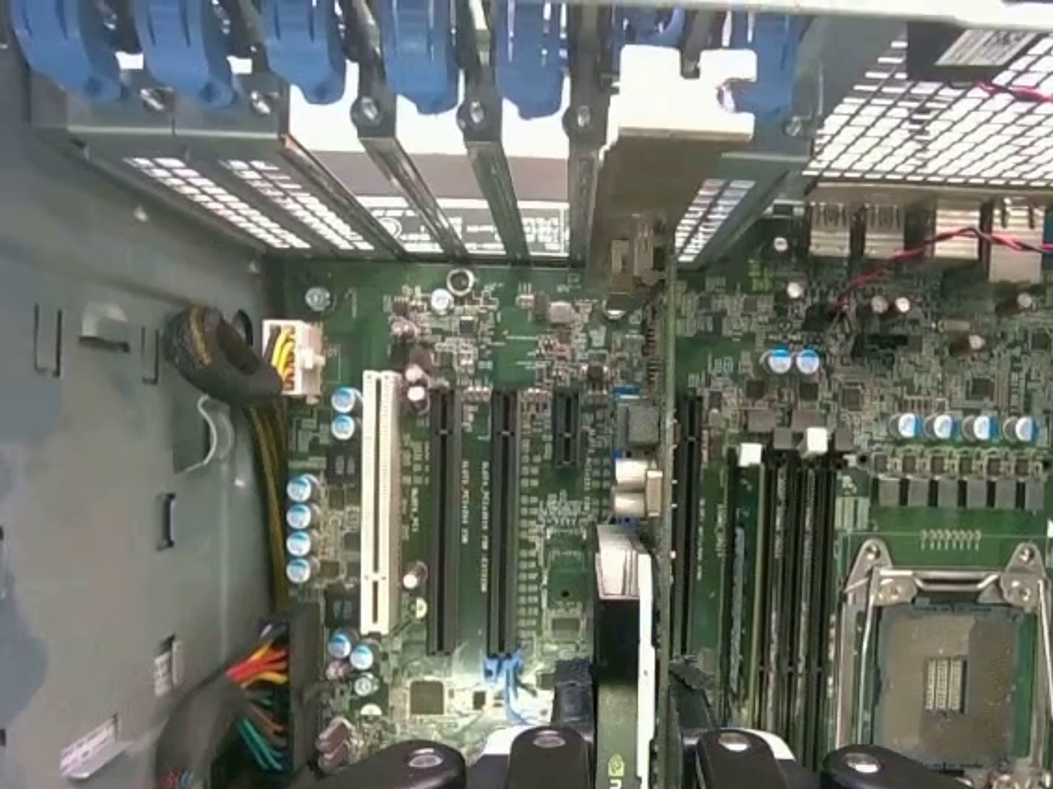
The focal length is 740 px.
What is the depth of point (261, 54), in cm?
13.5
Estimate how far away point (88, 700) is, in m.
0.161
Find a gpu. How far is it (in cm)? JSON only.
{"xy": [626, 615], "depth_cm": 13.3}
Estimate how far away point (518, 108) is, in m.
0.135
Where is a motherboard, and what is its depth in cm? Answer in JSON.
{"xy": [551, 615], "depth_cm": 25.4}
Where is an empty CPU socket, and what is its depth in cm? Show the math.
Pixel: (953, 670)
Edges: (841, 649), (1047, 652)
Size in the image = √((1047 - 841)² + (652 - 649)²) = 206 px
Actual size ≈ 7.5 cm
Depth = focal length · actual size / size in the image = 740 · 7.5 / 206 = 26.9 cm
